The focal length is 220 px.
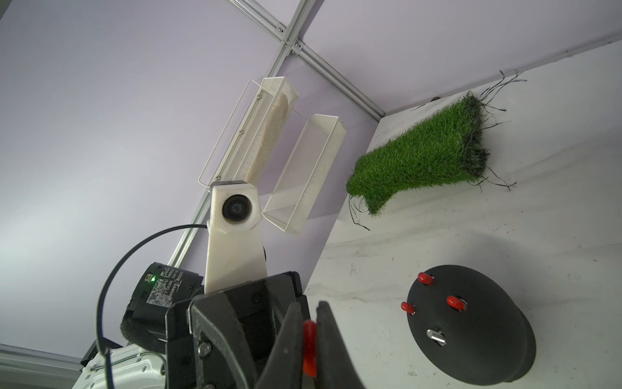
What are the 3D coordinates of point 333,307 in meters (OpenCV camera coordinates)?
(0.069, 0.285, 0.569)

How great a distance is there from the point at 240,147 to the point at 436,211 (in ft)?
1.69

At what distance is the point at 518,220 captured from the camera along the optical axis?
0.32 metres

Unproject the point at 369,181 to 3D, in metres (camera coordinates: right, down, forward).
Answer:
(0.161, -0.020, 0.561)

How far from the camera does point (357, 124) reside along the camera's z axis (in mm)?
790

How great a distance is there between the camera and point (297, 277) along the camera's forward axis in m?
0.20

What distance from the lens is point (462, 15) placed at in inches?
15.74

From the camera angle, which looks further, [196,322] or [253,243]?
[253,243]

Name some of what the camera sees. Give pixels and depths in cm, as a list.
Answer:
- protruding screws (436, 336): 23.5 cm

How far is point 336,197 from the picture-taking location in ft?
2.59

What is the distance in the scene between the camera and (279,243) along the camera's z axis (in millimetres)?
741

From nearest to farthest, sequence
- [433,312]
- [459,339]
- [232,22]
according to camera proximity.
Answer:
[459,339]
[433,312]
[232,22]

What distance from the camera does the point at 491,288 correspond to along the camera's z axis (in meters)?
0.24

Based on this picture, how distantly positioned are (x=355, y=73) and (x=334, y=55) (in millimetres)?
84

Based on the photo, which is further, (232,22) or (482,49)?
(232,22)

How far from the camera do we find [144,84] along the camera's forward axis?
576 millimetres

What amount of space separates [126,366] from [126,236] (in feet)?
1.35

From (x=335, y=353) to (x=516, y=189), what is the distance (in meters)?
0.41
